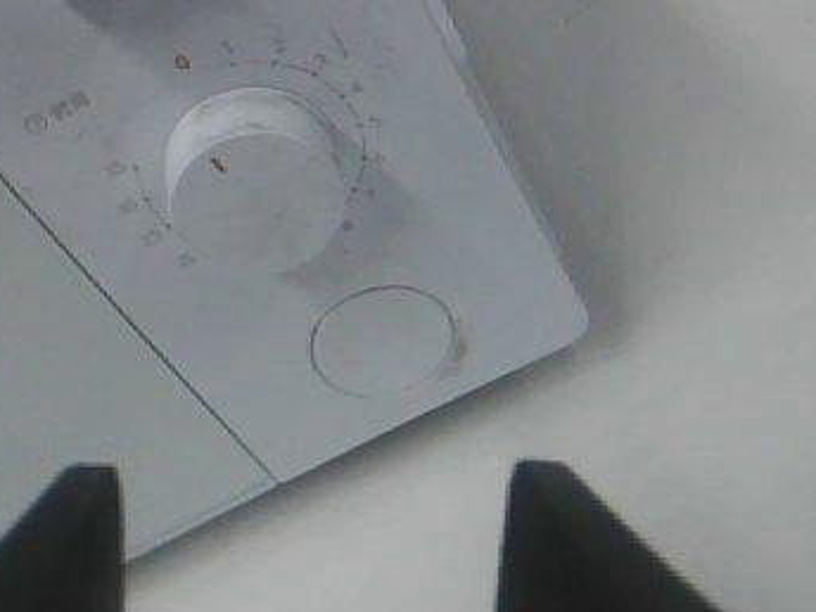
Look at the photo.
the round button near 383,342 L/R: right
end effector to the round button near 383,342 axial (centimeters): 16.0
